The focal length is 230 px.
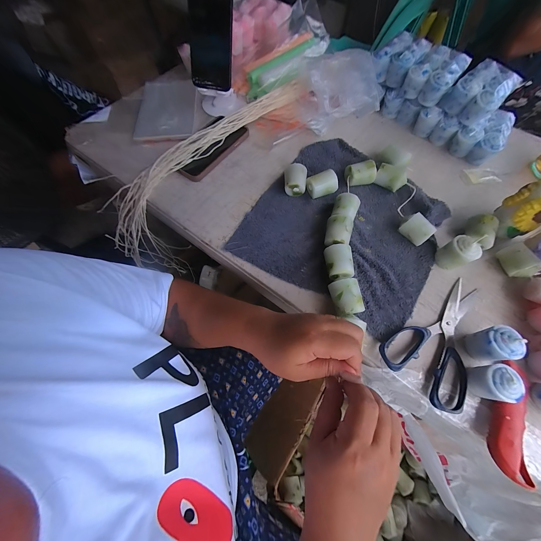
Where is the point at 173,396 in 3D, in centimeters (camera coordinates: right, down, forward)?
(-9.0, 11.8, 21.6)

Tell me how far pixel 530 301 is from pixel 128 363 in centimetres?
51.1

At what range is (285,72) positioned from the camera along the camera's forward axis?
48.1 centimetres

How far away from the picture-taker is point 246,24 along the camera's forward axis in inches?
20.03

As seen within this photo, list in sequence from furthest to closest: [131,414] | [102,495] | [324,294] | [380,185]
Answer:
[380,185], [324,294], [131,414], [102,495]

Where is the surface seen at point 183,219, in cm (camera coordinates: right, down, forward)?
(-14.5, -8.5, 38.6)

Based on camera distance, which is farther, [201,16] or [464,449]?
[464,449]

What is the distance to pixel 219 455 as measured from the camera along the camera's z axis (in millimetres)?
236

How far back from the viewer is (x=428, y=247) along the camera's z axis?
0.360 meters

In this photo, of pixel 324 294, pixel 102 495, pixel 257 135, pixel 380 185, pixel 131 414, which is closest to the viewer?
pixel 102 495

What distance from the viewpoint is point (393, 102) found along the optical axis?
0.467m

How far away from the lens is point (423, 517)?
49.6cm

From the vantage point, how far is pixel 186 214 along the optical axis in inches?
15.34

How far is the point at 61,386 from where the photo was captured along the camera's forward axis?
152mm

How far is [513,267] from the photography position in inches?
13.02

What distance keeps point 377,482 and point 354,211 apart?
31.4 cm

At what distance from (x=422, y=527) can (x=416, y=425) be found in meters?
0.319

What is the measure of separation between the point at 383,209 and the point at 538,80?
973mm

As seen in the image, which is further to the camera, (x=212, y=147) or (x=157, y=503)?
(x=212, y=147)

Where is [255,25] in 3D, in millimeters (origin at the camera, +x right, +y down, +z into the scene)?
(-32, -541, 513)

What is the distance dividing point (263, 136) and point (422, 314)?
0.423 metres

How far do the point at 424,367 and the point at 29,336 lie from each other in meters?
0.390
